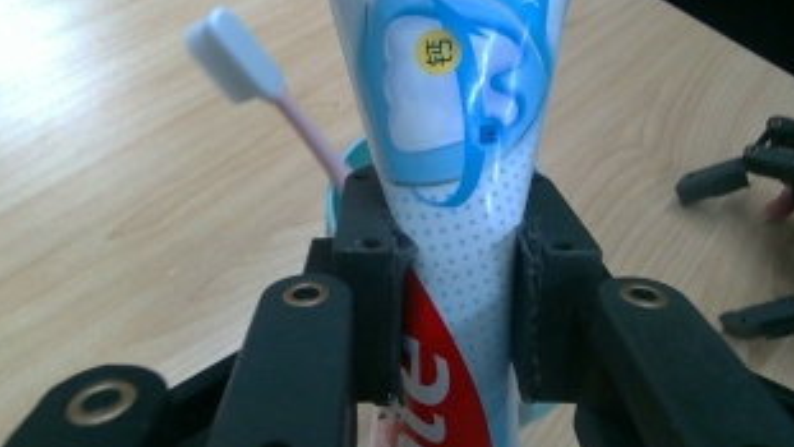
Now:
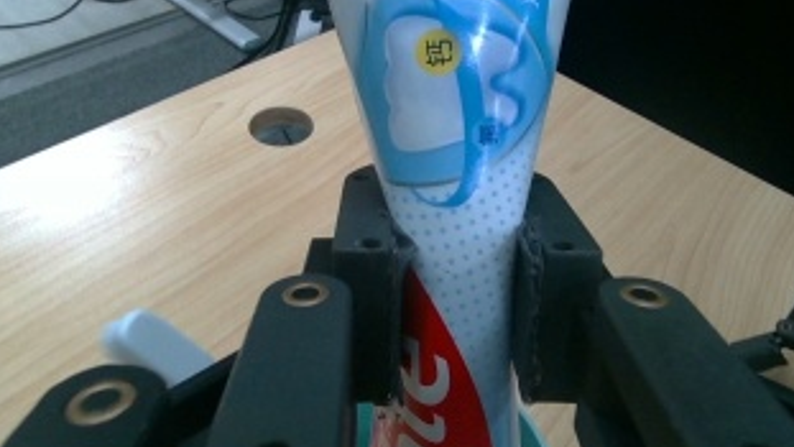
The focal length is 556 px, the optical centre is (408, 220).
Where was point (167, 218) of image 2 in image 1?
[178, 45]
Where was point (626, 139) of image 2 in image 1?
[618, 1]
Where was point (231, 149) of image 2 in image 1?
out of view
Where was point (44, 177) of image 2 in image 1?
[50, 2]
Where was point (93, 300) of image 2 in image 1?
[114, 112]
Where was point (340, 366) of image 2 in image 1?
on the gripper
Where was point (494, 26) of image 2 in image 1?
moved
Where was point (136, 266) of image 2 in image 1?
[153, 86]
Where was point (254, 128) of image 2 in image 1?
out of view
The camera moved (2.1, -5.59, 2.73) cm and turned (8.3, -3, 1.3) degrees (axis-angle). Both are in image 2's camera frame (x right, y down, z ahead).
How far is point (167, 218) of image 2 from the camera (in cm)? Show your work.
Same point in image 1: (178, 45)
Lens distortion: small
Corrected for the turn = (178, 45) rotated by (-8.3, 3, -1.3) degrees = (216, 137)
Shift in y = 137 - 218 = -81 px
Pixels from centre = 137 - 220 = -83 px
Depth = (focal length * move down - pixels from centre * move ahead) / shift = (556 * (-5.59) - (-83) * 2.73) / (-81) = (-3108.04 - (-226.59)) / (-81) = -2881.45 / (-81) = 35.6 cm
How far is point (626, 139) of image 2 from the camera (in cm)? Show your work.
Same point in image 1: (618, 1)
Lens distortion: small
Corrected for the turn = (618, 1) rotated by (-8.3, 3, -1.3) degrees = (637, 81)
Shift in y = 81 - 139 = -58 px
Pixels from centre = 81 - 220 = -139 px
Depth = (focal length * move down - pixels from centre * move ahead) / shift = (556 * (-5.59) - (-139) * 2.73) / (-58) = (-3108.04 - (-379.47)) / (-58) = -2728.57 / (-58) = 47.0 cm
